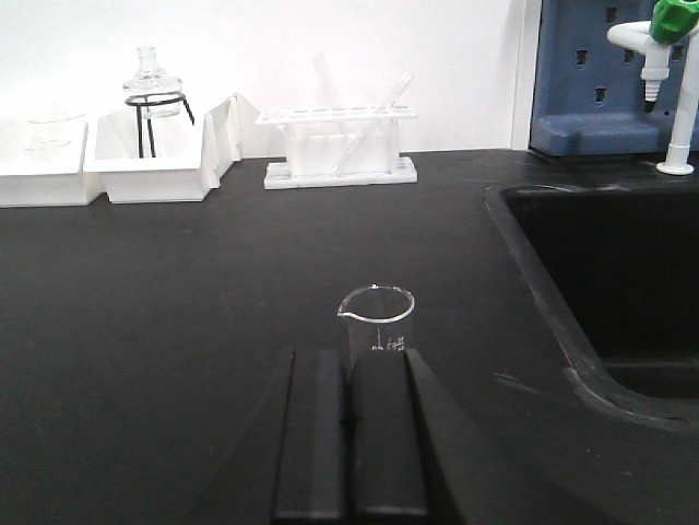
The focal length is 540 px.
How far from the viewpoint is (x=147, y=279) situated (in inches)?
21.32

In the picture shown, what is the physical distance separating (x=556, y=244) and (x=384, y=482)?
0.705 metres

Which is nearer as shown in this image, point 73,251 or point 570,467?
point 570,467

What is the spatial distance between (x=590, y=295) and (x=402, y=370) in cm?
72.5

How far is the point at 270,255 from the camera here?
576 mm

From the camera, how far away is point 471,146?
89.7 cm

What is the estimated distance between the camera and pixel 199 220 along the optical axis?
2.227ft

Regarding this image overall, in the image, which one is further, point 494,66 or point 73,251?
point 494,66

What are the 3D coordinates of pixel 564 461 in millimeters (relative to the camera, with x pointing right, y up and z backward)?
(123, -123, -309)

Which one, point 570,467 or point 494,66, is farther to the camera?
point 494,66

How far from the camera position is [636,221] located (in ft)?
2.324

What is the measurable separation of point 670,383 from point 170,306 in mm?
674

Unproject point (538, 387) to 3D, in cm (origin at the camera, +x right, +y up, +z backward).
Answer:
(12.9, -9.6, -36.6)

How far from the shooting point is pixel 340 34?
83.3 centimetres

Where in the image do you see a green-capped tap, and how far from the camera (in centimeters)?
[668,38], 51.7 centimeters

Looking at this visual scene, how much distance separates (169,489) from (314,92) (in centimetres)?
68.7

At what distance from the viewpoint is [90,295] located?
1.697ft

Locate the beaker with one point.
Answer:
(377, 321)

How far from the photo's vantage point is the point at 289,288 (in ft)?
1.676
